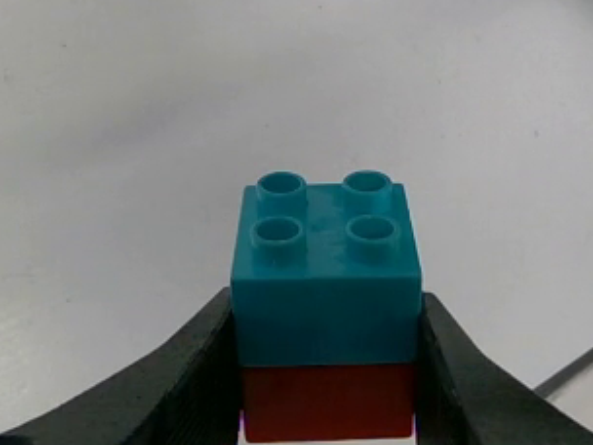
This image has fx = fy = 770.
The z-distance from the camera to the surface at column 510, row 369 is 414 millimetres.
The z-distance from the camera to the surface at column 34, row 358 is 313 millimetres.
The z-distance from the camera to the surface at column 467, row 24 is 374 millimetres.
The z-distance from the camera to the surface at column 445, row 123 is 376 millimetres.
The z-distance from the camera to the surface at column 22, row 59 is 295 millimetres.
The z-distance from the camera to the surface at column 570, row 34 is 402 millimetres.
